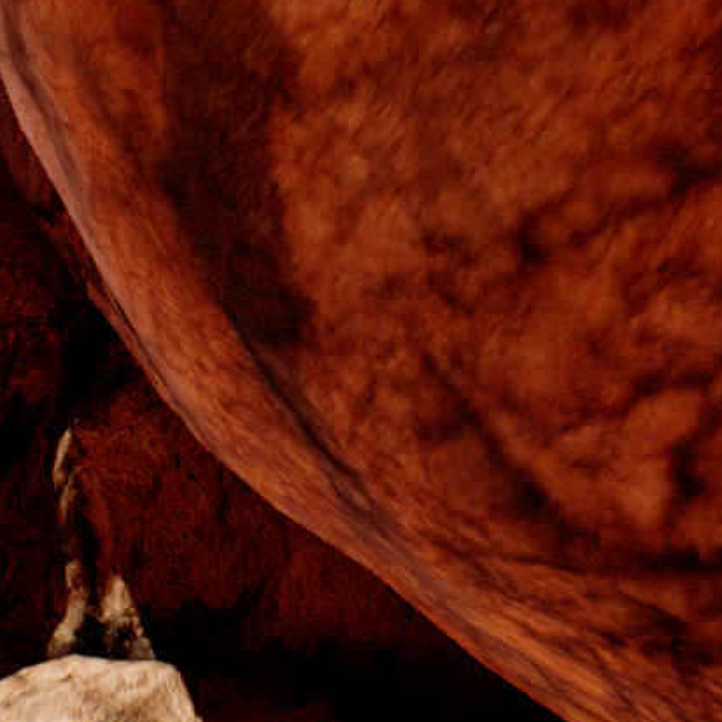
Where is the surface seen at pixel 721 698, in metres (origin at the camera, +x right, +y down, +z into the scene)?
(1.41, 1.30, 2.44)

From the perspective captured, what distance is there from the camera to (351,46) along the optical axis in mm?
2190

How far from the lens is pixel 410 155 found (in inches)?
89.6

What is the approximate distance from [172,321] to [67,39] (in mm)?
1671

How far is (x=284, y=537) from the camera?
384 inches

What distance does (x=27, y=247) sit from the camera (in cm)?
1300

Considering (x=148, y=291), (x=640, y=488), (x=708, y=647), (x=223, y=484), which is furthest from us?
(x=223, y=484)

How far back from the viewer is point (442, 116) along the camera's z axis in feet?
7.31

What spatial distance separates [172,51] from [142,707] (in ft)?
26.5

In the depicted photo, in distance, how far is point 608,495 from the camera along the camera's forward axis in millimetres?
2156

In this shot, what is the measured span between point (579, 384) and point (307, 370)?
1.21m

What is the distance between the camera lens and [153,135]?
249 cm

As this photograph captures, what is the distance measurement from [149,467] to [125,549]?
4.39 ft

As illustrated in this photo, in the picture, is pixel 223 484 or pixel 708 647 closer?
pixel 708 647

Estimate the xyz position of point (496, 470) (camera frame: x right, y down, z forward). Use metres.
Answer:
(0.54, 0.42, 2.33)

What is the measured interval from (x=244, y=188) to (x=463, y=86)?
1058mm

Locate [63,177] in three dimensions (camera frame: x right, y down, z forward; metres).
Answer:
(-2.05, -1.27, 3.69)

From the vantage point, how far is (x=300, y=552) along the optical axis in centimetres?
959

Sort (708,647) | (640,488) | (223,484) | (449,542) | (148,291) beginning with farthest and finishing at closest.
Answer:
(223,484) → (148,291) → (449,542) → (708,647) → (640,488)

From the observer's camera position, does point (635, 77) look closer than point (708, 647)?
Yes

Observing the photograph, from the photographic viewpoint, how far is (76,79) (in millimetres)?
2720

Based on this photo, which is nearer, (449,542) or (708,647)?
(708,647)

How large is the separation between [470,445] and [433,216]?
0.96 m
